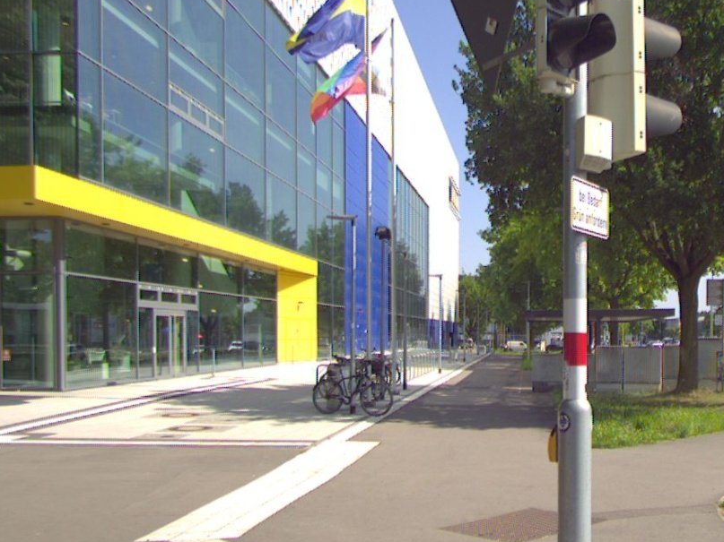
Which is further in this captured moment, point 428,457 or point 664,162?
point 664,162

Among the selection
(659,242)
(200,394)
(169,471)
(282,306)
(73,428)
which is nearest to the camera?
(169,471)

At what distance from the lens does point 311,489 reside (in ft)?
32.0

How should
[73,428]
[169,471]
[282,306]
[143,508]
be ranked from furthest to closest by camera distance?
[282,306] → [73,428] → [169,471] → [143,508]

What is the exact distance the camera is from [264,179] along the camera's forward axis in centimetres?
3865

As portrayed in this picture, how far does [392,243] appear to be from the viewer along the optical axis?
82.2ft

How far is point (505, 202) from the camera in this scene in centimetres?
2142

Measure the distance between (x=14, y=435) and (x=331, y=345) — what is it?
1224 inches

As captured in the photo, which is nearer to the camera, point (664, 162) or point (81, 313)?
point (664, 162)

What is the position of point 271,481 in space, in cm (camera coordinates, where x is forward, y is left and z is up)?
(1051, 104, -239)

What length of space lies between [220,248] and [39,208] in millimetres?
10663

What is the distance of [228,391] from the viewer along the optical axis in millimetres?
24648

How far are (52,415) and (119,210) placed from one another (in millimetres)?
7745

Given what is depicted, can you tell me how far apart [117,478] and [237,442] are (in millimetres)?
3561

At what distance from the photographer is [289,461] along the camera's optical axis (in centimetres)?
1202

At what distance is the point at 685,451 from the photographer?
12.1 meters

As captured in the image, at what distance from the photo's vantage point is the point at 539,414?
18644 millimetres

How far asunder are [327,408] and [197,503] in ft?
35.8

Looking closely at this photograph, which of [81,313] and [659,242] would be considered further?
[81,313]

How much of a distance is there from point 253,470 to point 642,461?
16.5ft

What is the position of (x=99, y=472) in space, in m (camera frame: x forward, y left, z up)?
(11.66, 3.30, -2.48)

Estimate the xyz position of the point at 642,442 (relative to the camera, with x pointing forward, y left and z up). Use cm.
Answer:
(1361, -447, -261)

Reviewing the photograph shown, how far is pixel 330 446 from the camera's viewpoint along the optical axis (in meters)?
13.6
